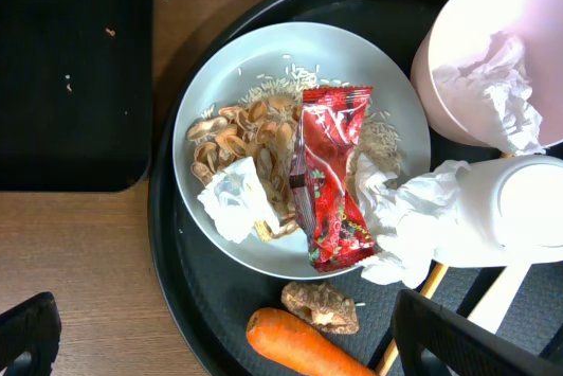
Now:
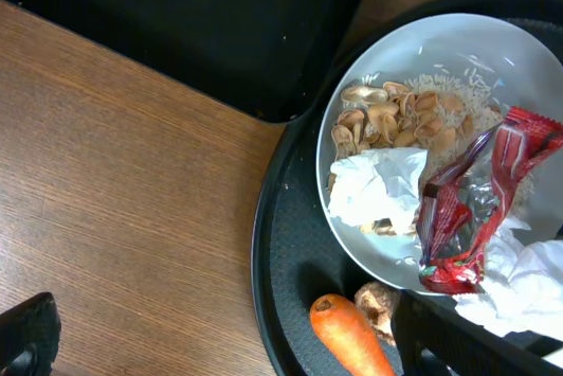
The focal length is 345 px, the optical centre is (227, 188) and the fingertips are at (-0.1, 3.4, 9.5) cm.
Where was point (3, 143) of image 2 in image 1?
out of view
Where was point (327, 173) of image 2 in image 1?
[201, 206]
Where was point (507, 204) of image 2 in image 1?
[337, 171]
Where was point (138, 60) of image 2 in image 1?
[15, 190]
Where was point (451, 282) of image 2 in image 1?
[345, 255]
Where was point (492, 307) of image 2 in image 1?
[397, 261]
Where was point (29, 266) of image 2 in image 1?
out of view
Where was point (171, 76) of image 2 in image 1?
[44, 190]
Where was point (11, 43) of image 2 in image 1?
out of view
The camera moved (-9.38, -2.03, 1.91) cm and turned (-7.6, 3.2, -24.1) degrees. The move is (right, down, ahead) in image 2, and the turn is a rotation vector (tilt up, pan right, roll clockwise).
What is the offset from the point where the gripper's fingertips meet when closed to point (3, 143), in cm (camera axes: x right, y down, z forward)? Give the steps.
Same point in image 1: out of view, so can't triangulate
Depth by eye ≈ 23.0 cm
Right of the camera ≈ -15.1 cm
Down from the camera ≈ -3.0 cm
Offset = (right, down, depth) - fingertips = (-15.1, -3.0, 23.0) - (-0.1, 3.4, 9.5) = (-15.0, -6.4, 13.5) cm
Would closing now pinch that exact spot? no
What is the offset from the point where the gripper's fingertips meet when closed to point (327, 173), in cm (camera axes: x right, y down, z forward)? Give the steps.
Same point in image 1: (201, 206)
Lens distortion: small
Corrected for the turn = (201, 206) rotated by (7.6, -3.2, 24.1) degrees = (186, 145)
Disparity in x = 186 - 327 = -141 px
Pixels from centre = 186 - 227 = -41 px
Depth = (focal length · move right - pixels from centre · move ahead) / disparity = (345 · (-9.38) - (-41) · 1.91) / (-141) = (-3236.1 - (-78.31)) / (-141) = -3157.79 / (-141) = 22.4 cm
Right of the camera = (x - centre x) · depth / focal length = (327 - 227) · 22.4 / 345 = 6.5 cm
Down from the camera = (y - centre y) · depth / focal length = (173 - 188) · 22.4 / 345 = -1.0 cm
Offset = (right, down, depth) - fingertips = (6.5, -1.0, 22.4) - (-0.1, 3.4, 9.5) = (6.6, -4.4, 12.9) cm
Would closing now pinch that exact spot? no
